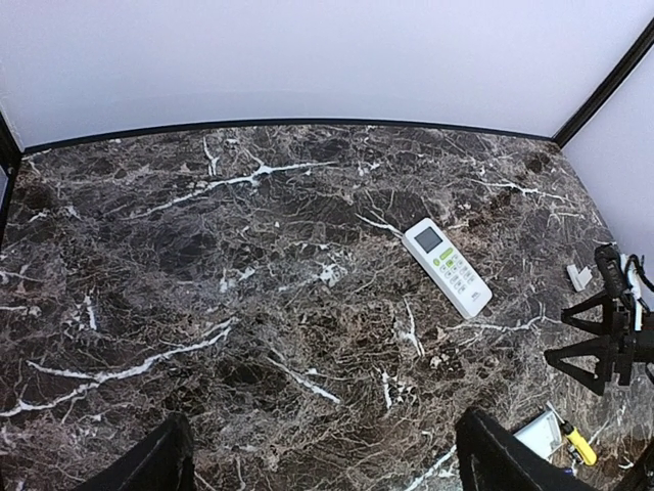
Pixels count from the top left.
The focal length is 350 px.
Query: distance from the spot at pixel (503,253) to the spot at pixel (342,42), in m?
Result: 0.384 m
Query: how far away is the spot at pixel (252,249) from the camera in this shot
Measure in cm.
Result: 38.8 cm
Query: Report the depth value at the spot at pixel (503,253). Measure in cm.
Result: 48.1 cm
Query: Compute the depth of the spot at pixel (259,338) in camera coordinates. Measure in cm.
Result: 34.2 cm
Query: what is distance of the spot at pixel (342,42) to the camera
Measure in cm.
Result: 42.5 cm
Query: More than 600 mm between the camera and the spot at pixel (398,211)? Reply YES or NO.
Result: NO
